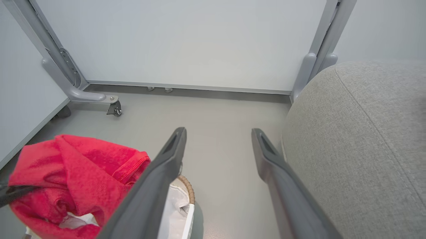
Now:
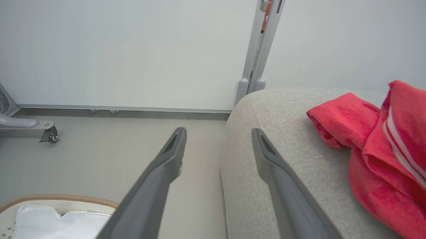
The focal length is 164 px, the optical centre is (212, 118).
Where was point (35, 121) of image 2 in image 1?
[103, 95]
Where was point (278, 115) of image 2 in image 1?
[382, 90]
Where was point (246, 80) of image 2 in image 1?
[313, 55]
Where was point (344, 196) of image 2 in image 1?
out of view
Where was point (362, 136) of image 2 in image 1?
out of view
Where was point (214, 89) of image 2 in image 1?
[273, 66]
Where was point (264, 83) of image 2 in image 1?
[336, 58]
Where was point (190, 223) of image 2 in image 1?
[245, 204]
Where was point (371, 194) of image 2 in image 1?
out of view
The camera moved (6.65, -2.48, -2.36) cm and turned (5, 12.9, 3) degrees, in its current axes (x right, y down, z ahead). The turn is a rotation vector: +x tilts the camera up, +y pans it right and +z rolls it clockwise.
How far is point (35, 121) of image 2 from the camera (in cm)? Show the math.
In image 1: (103, 95)
Lens distortion: too large to triangulate
Depth ≈ 58.3 cm
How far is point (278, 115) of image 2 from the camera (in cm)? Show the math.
In image 1: (382, 90)
Lens distortion: too large to triangulate
Depth ≈ 30.6 cm
